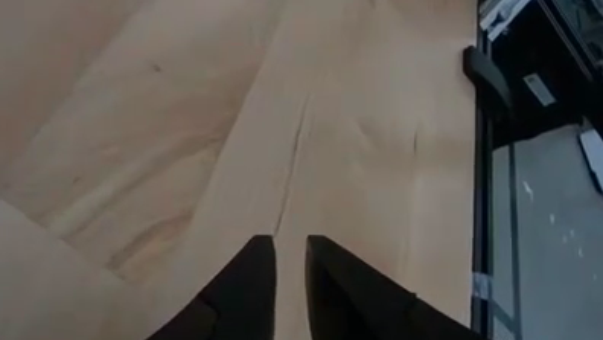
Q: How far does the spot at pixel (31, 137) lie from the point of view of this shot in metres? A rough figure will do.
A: 0.11
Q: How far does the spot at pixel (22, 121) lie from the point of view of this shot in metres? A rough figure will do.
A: 0.11
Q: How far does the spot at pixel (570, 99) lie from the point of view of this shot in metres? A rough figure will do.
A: 0.55
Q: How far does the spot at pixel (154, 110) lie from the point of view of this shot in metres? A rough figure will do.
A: 0.14
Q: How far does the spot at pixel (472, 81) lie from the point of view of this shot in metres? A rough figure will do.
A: 0.35
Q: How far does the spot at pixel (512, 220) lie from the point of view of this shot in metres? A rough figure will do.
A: 2.61
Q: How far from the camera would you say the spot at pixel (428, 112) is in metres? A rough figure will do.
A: 0.28
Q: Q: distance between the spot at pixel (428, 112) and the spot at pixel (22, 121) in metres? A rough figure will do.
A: 0.22
